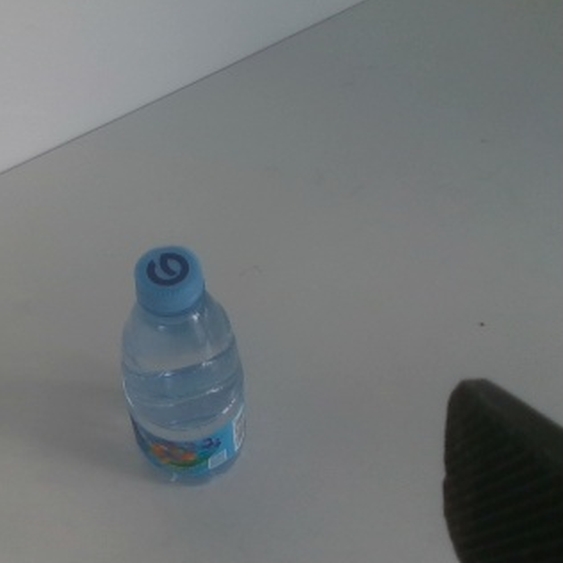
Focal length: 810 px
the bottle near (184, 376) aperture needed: 6.0 centimetres
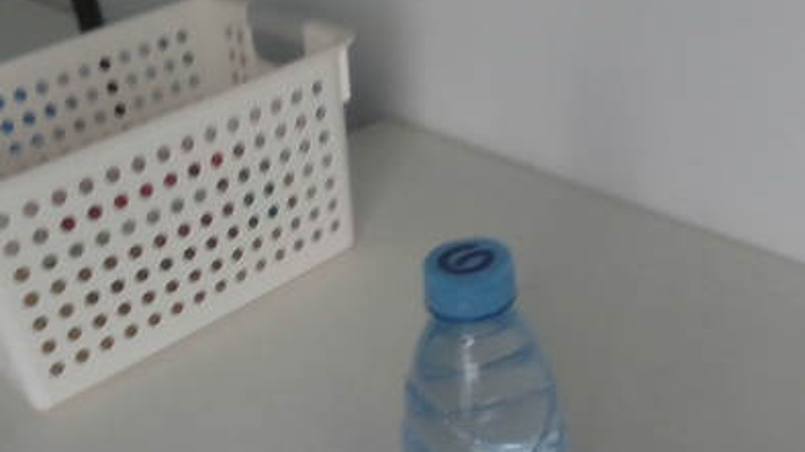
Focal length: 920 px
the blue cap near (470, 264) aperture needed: 3.2 centimetres
